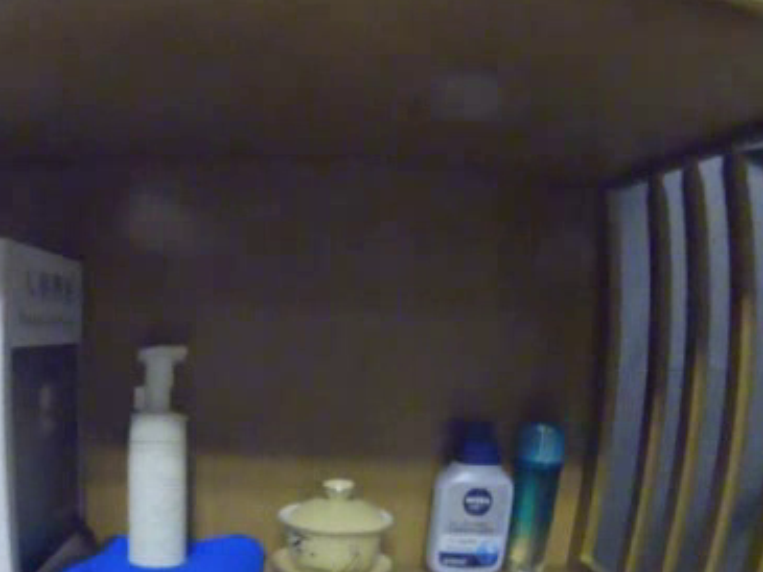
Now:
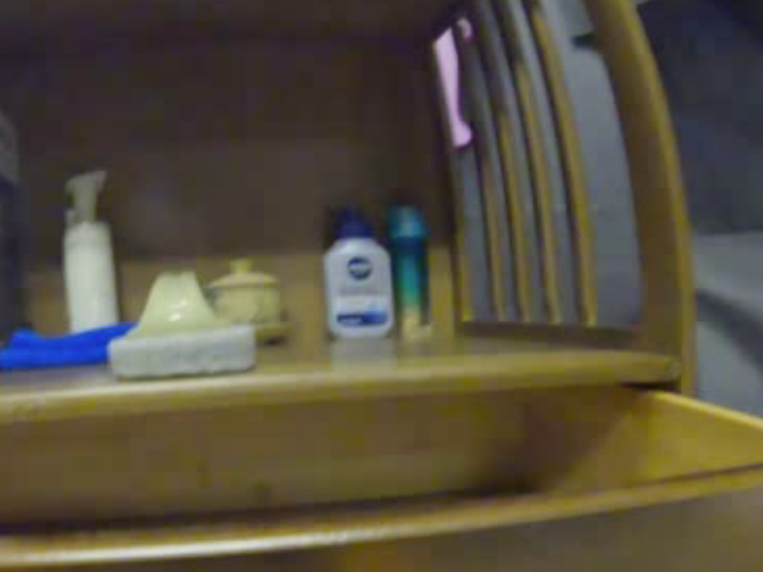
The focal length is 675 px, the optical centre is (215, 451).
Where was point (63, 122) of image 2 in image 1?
[144, 252]
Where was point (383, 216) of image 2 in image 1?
[516, 433]
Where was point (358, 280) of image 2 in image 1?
[473, 516]
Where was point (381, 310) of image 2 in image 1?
[492, 549]
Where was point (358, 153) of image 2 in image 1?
[503, 337]
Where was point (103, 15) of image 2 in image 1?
[201, 127]
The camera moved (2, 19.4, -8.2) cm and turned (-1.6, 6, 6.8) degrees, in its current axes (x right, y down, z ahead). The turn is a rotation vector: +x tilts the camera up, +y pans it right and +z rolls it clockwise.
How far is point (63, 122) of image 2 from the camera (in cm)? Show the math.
Match in image 1: (144, 252)
Lens distortion: too large to triangulate
Depth ~ 57.4 cm
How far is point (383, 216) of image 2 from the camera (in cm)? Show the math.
Match in image 1: (516, 433)
Lens distortion: too large to triangulate
Depth ~ 60.0 cm
